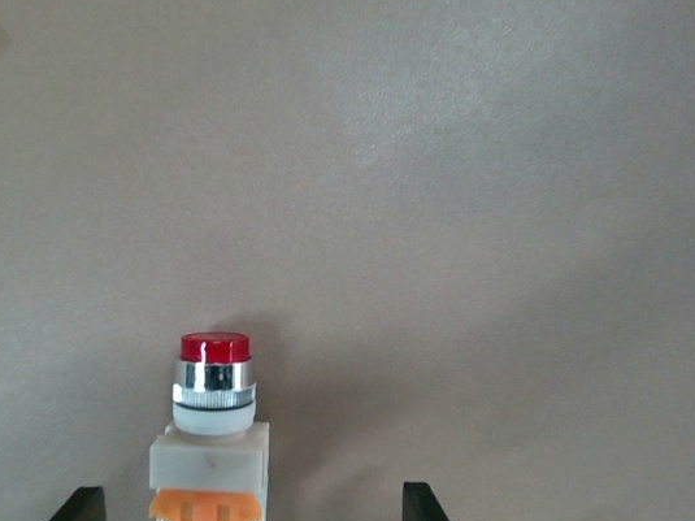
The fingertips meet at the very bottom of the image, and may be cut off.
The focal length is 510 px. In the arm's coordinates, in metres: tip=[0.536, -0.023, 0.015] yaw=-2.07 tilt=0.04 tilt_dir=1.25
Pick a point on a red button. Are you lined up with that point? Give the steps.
Red button: pixel (212, 443)
Going straight down, the gripper lands at: (256, 496)
Error right in the picture ≈ -0.014 m
Error up in the picture ≈ 0.017 m
Picture right, in the arm's axes = (cos(yaw), sin(yaw)) = (cos(-2.07), sin(-2.07)) = (-0.479, -0.878)
Picture up, in the arm's axes = (-sin(yaw), cos(yaw)) = (0.878, -0.479)
Move = error right × picture right + error up × picture up = -0.014 × (-0.479, -0.878) + 0.017 × (0.878, -0.479) = (0.022, 0.004) m
Target = tip + move = (0.536, -0.023) + (0.022, 0.004) = (0.558, -0.019) m
Length of the move = √(0.022² + 0.004²) = 0.022 m
Lined up (within 0.02 m)? 0.022 ≥ 0.02, so no
